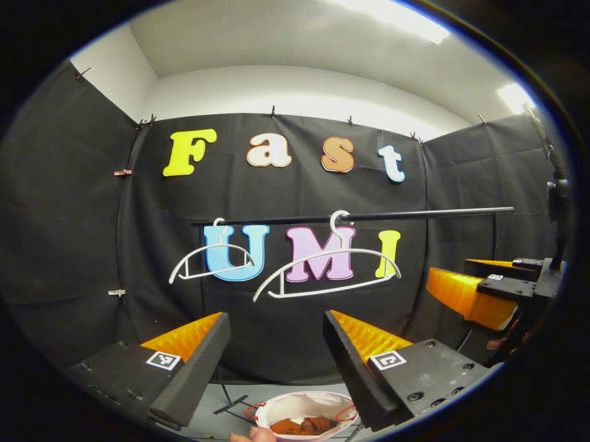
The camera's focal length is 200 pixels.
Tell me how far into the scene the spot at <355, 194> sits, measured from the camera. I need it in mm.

About 1023 millimetres.

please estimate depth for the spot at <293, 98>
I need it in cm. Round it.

About 108 centimetres.

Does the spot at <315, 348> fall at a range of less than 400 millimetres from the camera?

No.

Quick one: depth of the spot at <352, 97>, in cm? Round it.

About 115 centimetres.

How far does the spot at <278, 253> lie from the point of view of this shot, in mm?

About 952 millimetres.

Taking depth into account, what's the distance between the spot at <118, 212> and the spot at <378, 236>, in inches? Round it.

About 59 inches.

